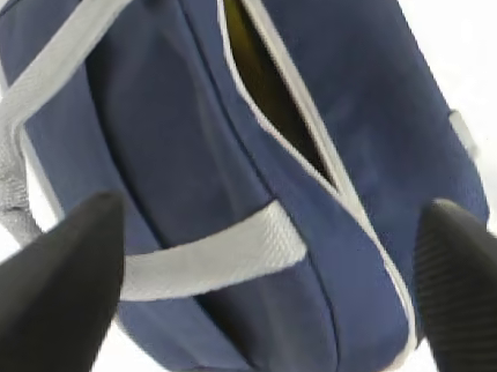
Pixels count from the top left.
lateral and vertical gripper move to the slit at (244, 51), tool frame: 0.010 m left / 0.020 m up.
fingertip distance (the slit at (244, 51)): 0.086 m.
